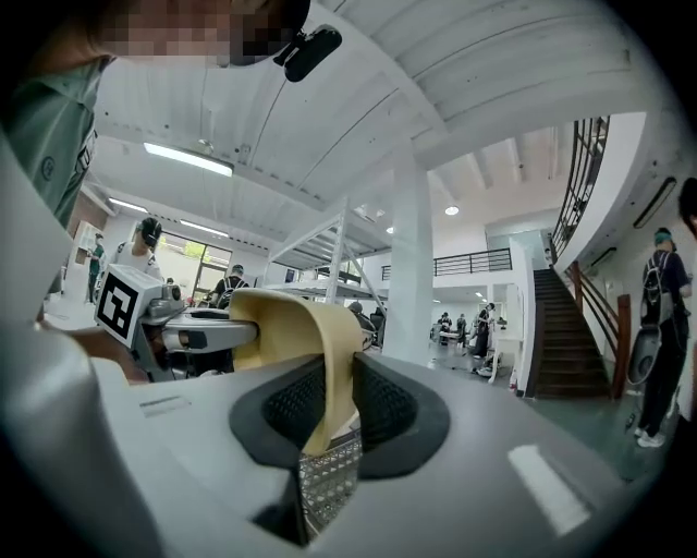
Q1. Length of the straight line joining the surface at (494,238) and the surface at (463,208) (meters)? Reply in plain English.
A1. The Euclidean distance from the surface at (494,238) to the surface at (463,208) measures 1.70 m.

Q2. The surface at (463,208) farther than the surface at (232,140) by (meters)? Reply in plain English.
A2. The range offset of the surface at (463,208) beyond the surface at (232,140) is 4.22 m.

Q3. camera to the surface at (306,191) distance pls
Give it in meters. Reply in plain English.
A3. The camera's distance to the surface at (306,191) comes out to 2.27 m.

